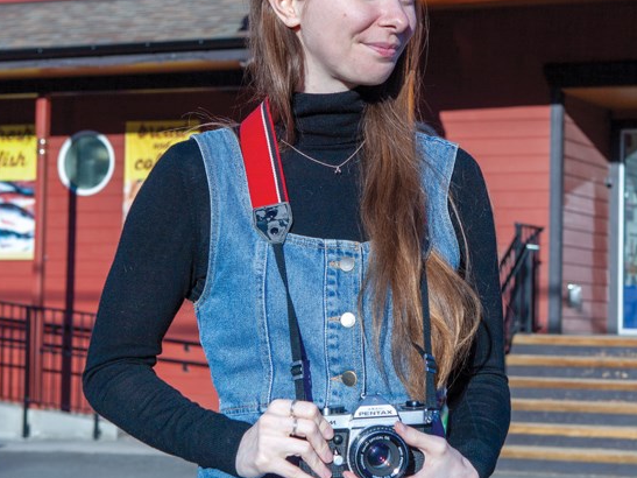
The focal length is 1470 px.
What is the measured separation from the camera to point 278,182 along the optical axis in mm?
2094

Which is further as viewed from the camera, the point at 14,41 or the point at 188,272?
the point at 14,41

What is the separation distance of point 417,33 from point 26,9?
15656 millimetres

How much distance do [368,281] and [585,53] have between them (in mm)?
12785

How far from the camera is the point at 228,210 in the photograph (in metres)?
2.08

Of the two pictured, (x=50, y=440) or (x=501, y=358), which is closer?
(x=501, y=358)

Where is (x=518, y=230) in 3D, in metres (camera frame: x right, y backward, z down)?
(1.95, -14.21, -0.08)

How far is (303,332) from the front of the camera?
2.04 meters

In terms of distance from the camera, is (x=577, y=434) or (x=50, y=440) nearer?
(x=577, y=434)

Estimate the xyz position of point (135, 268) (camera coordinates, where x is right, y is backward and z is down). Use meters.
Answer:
(-0.25, -2.05, 0.04)

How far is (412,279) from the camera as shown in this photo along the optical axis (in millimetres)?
2062

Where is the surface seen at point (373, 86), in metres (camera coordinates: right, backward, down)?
(0.08, -2.24, -0.23)

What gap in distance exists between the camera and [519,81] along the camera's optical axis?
48.4 feet

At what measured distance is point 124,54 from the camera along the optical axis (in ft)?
49.6

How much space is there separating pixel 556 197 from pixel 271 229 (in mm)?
12635

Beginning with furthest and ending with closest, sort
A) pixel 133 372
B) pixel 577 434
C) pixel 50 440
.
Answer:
pixel 50 440 > pixel 577 434 > pixel 133 372

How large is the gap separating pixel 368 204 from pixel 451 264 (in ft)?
0.51

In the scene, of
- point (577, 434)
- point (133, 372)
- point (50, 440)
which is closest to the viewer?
point (133, 372)

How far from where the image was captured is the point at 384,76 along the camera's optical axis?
7.11 ft

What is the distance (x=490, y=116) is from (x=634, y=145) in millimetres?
1883

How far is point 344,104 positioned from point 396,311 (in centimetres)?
35

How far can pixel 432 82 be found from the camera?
15.2 m

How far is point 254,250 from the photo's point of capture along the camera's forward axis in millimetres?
2064
